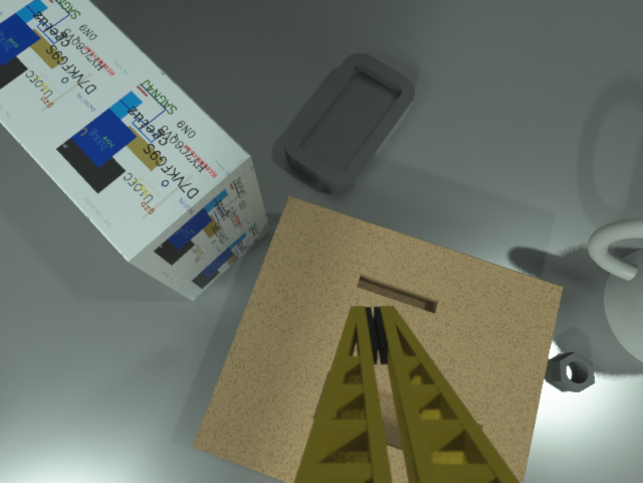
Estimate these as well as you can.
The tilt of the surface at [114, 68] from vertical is 90 deg.
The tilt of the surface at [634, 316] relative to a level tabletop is 90 deg.
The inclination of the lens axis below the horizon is 75 deg.
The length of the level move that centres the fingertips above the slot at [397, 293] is 1.6 inches.
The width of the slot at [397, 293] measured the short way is 0.3 inches.
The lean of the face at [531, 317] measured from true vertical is 90 deg.
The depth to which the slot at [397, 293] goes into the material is 0.4 inches.
